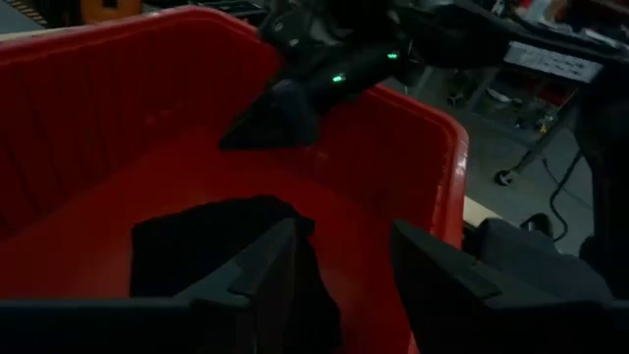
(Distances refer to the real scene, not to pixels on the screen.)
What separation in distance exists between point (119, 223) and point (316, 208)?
0.274 metres

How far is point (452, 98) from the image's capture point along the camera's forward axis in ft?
11.143

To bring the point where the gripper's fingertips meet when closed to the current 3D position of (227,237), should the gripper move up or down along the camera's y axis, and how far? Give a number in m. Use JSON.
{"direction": "down", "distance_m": 0.058}

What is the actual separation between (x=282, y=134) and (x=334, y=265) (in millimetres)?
213

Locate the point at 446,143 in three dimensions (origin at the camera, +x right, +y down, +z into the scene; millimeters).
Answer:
(166, -47, 407)

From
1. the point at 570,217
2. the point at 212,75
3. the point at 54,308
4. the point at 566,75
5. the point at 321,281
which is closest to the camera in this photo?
the point at 54,308

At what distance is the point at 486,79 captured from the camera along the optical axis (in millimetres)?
2302

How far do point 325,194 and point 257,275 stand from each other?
47.4cm

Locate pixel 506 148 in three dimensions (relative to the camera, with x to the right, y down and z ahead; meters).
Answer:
(1.751, -0.286, 2.916)

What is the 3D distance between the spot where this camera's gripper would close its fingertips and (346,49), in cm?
26.3

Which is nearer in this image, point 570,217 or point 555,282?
point 555,282

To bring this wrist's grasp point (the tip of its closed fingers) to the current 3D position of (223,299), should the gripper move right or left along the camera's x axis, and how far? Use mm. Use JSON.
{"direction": "left", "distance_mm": 27}

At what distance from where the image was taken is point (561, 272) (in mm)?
345

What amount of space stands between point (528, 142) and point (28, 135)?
3.062 meters

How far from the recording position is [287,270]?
0.288 feet

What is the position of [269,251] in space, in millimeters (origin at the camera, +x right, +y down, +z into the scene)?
(-12, 18, 78)

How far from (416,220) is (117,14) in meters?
2.639

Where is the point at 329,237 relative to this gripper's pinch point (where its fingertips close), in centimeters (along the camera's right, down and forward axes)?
(0.9, 6.7, 36.7)

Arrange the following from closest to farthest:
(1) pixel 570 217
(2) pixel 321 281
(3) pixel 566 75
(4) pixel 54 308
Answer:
(4) pixel 54 308 → (3) pixel 566 75 → (2) pixel 321 281 → (1) pixel 570 217

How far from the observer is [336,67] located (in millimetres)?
322

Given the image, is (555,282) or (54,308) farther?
(555,282)

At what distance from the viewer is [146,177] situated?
463mm

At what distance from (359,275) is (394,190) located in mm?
141

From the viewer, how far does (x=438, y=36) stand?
0.294 meters

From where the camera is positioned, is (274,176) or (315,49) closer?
(315,49)

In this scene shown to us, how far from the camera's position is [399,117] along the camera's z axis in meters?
0.437

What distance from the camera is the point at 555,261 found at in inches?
13.84
